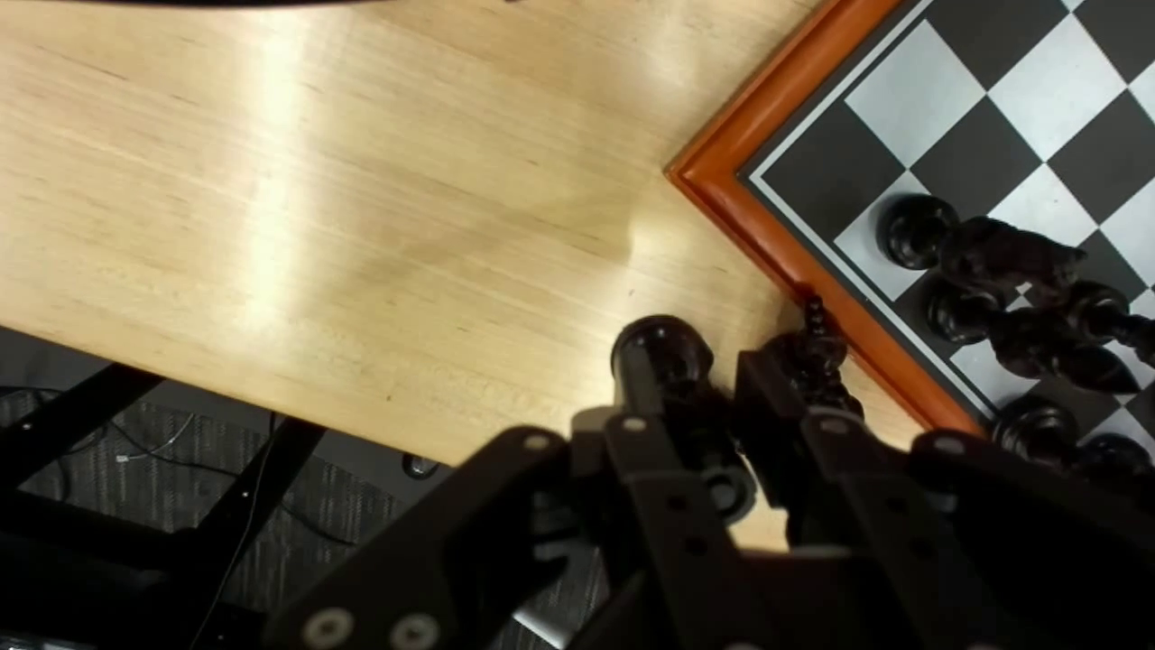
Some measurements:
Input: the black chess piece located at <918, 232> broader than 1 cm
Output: yes
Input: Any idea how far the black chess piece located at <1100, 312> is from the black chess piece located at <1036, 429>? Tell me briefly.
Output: ~5.6 cm
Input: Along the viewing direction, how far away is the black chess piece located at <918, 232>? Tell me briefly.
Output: About 26.0 cm from the camera.
